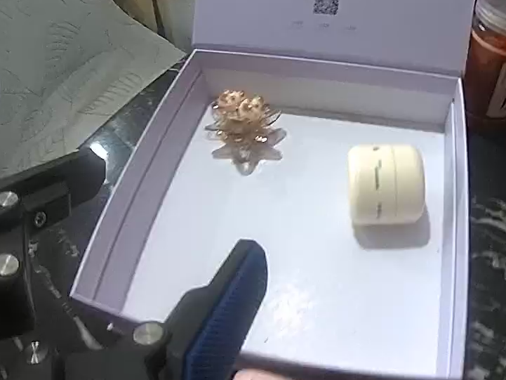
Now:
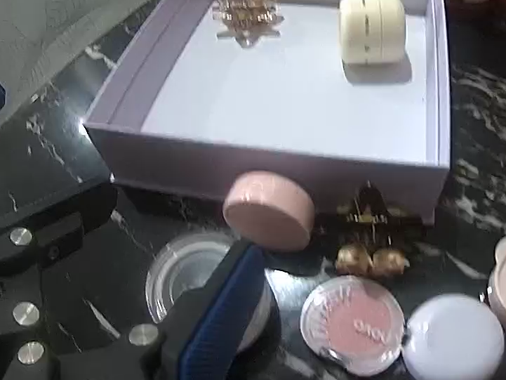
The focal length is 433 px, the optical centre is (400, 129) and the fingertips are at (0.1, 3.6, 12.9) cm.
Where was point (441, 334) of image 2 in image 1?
out of view
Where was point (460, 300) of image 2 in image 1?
out of view
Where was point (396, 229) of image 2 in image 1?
out of view
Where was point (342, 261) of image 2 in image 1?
out of view
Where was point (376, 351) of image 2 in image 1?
out of view
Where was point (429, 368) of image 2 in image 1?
out of view
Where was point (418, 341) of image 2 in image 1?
out of view
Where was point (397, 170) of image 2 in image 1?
out of view
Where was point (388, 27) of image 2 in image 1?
[404, 186]
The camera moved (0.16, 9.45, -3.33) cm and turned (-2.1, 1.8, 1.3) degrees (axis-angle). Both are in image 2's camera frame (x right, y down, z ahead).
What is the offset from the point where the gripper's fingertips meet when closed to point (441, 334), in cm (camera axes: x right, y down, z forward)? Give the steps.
Match in image 1: out of view, so can't triangulate
Estimated depth ≈ 18.6 cm
Right of the camera ≈ 1.9 cm
Down from the camera ≈ 9.6 cm
From the fingertips = (right, down, depth) - fingertips = (1.9, 9.6, 18.6) - (0.1, 3.6, 12.9) = (1.8, 6.0, 5.7) cm
Between the fingers? no
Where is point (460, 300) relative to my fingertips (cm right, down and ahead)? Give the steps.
Match in image 1: out of view, so can't triangulate
Estimated depth ≈ 19.9 cm
Right of the camera ≈ 2.9 cm
Down from the camera ≈ 8.4 cm
From the fingertips = (right, down, depth) - fingertips = (2.9, 8.4, 19.9) - (0.1, 3.6, 12.9) = (2.8, 4.8, 7.0) cm
Between the fingers? no
